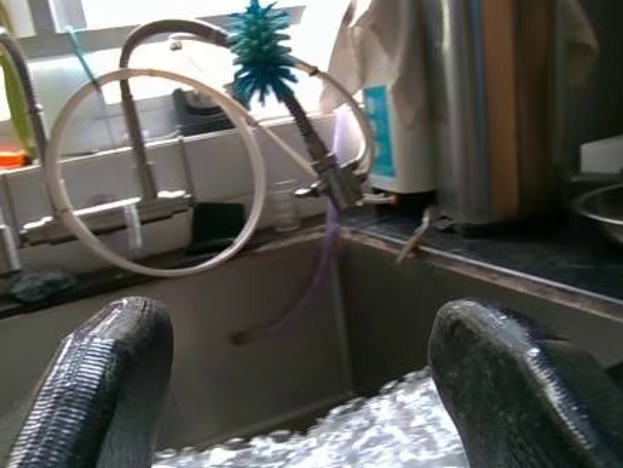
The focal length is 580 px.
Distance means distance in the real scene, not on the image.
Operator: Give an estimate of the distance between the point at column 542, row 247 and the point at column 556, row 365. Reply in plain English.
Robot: The actual distance between the point at column 542, row 247 and the point at column 556, row 365 is close to 465mm.
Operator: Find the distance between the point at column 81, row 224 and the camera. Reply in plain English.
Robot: The distance from the camera to the point at column 81, row 224 is 567mm.
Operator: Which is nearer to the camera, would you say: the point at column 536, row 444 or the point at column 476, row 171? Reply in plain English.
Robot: The point at column 536, row 444 and the point at column 476, row 171 differ in depth, and the closer of them is the point at column 536, row 444.
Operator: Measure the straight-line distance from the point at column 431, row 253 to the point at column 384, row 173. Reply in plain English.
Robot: Straight-line distance, the point at column 431, row 253 to the point at column 384, row 173: 173mm.
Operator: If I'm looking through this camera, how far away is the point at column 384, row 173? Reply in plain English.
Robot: The camera's distance to the point at column 384, row 173 comes out to 688mm.
